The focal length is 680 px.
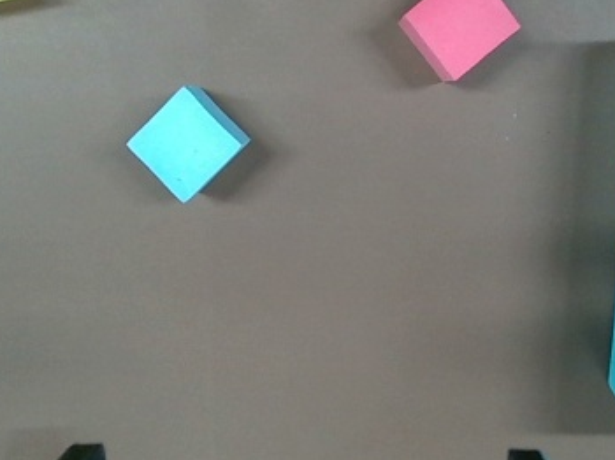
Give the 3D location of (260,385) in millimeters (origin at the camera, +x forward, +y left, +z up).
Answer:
(594, 39, -134)

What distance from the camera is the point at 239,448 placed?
0.606m

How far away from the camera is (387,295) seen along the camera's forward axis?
0.572 metres

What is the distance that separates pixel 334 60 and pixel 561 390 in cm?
34.2

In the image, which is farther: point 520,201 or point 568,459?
point 568,459

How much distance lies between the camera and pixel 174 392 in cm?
60.0

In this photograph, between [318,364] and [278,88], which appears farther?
[318,364]

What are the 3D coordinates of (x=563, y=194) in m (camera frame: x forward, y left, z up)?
(0.547, -0.211, 0.030)

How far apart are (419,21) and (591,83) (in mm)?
164

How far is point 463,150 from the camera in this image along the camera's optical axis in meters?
0.545

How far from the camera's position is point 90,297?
0.587 m

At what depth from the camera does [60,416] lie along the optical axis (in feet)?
2.001

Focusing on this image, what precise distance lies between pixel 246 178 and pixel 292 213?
0.047 m

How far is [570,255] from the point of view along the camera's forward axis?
0.556 meters

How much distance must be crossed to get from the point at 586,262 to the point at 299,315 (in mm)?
245

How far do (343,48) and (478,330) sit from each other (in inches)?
10.28

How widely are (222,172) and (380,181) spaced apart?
0.423ft

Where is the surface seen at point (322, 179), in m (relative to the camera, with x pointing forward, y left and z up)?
(0.556, -0.013, 0.041)

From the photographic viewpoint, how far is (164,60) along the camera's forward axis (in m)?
0.545

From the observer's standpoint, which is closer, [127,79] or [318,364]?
[127,79]

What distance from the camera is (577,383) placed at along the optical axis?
22.73 inches
